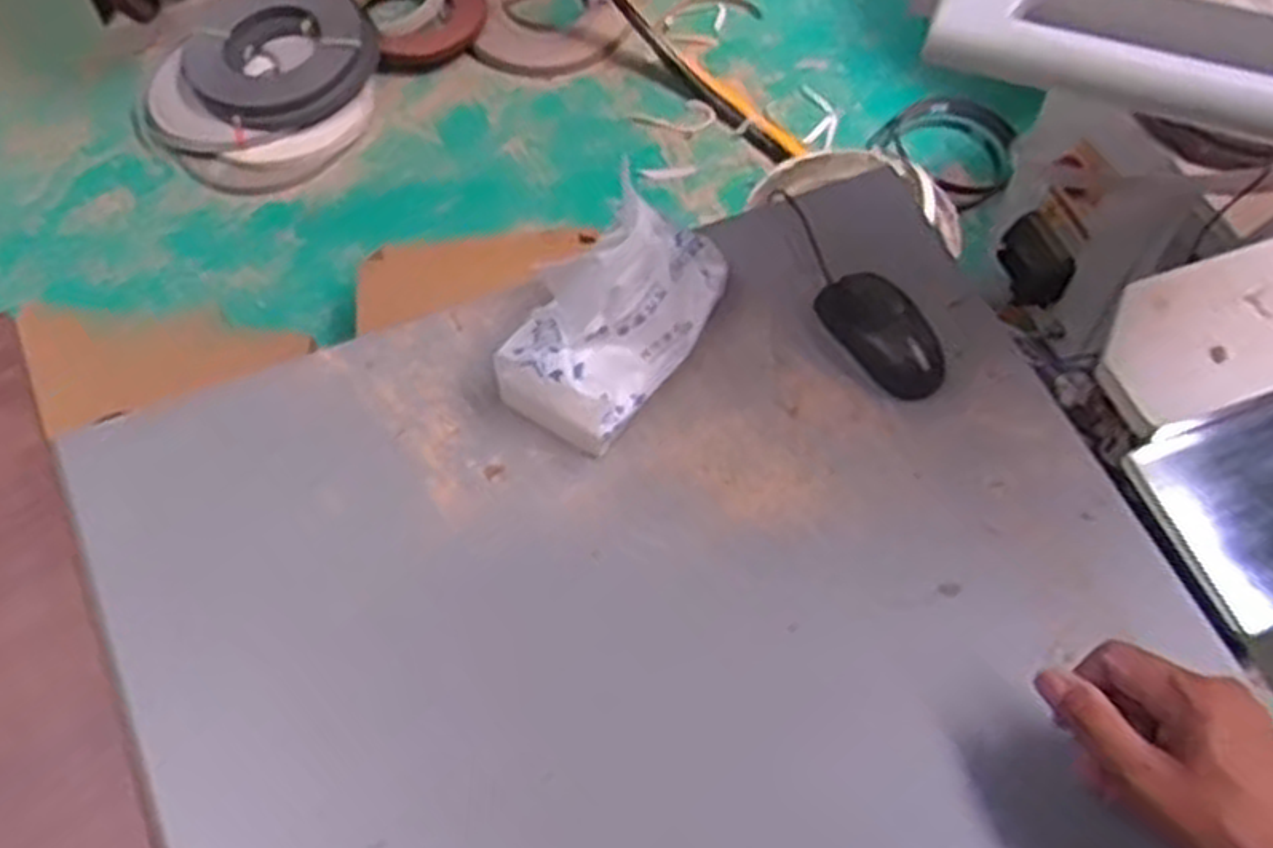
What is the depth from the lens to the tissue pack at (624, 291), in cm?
78.5
